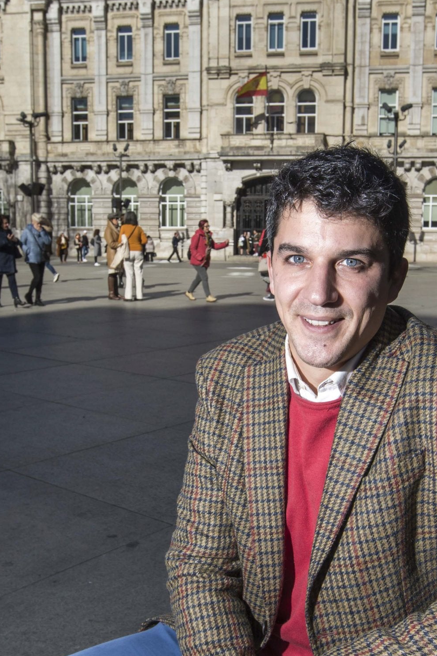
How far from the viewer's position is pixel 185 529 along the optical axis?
1.89 m

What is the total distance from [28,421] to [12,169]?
4150cm

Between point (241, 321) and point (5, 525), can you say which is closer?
point (5, 525)

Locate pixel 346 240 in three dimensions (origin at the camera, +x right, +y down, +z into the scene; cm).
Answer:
(28, -19, 170)

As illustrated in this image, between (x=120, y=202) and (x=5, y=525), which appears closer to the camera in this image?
(x=5, y=525)

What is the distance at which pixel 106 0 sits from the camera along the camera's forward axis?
144ft

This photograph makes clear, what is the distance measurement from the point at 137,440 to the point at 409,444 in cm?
422

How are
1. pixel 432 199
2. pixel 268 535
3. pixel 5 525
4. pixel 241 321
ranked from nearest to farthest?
pixel 268 535 < pixel 5 525 < pixel 241 321 < pixel 432 199

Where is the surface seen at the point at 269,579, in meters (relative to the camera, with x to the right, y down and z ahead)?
(0.11, 0.57, 1.74)

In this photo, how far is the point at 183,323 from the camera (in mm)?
12291

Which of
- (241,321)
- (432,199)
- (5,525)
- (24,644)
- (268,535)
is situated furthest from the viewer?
(432,199)

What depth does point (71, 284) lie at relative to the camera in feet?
69.6

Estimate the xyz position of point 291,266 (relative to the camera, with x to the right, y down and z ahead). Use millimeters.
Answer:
(166, -140, 1768)

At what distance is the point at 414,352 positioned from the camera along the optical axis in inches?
66.2

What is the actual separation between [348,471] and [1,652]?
6.23 ft

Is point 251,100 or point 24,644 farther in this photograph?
point 251,100

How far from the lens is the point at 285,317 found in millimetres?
1789

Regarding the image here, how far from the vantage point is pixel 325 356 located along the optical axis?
171 centimetres

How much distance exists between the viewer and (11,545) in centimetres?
384

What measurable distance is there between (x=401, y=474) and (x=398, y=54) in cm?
4257

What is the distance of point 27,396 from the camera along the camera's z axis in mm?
7022

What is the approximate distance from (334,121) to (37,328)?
32.7 metres

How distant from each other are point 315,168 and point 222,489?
77 cm
